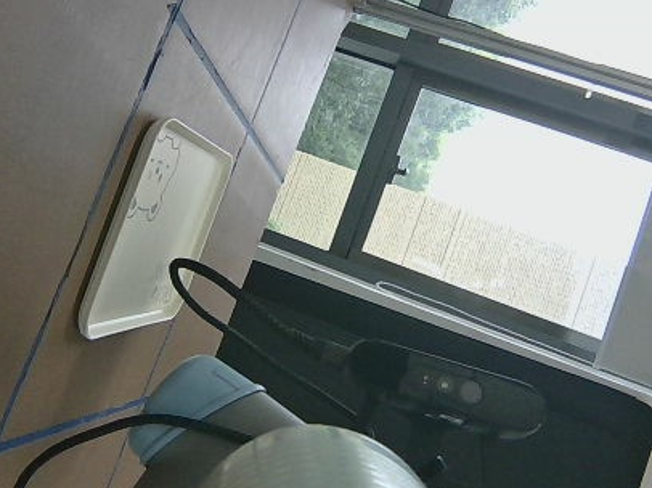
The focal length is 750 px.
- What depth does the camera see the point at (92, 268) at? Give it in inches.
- Around 26.0 inches.
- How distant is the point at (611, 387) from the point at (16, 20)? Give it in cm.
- approx 201.7 centimeters
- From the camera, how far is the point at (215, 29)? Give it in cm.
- Depth: 74.7 centimeters.
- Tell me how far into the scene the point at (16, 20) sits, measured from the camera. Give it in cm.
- 41.4 centimeters, roughly.
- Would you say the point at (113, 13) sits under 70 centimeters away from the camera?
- Yes
